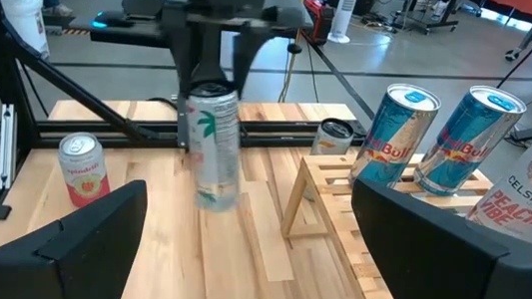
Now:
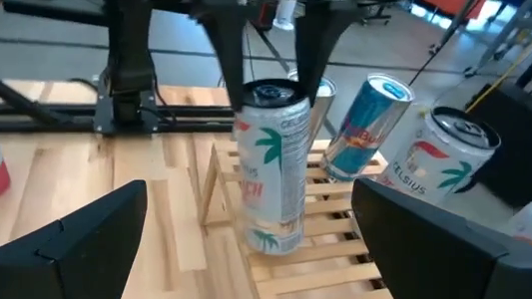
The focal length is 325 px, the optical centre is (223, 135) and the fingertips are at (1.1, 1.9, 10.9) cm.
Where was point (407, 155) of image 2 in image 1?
[528, 169]
